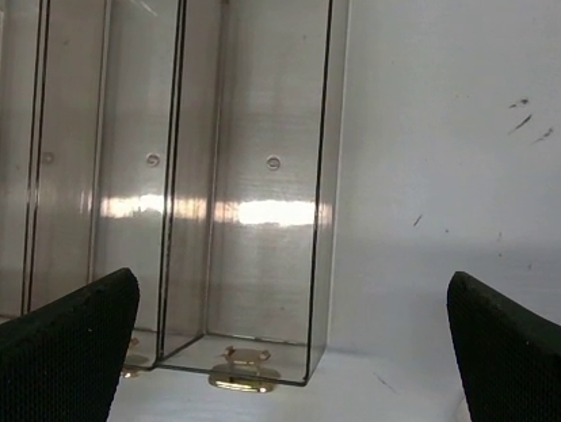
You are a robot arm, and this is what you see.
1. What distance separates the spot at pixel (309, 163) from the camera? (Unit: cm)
approximately 32.2 centimeters
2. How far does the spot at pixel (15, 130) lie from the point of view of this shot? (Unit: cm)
approximately 36.8 centimeters
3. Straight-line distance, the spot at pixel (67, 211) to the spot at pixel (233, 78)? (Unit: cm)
approximately 14.1 centimeters
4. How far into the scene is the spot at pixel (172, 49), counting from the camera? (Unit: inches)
approximately 13.5 inches
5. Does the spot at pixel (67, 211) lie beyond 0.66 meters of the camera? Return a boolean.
false
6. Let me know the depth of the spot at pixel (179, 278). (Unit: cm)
approximately 33.7 centimeters
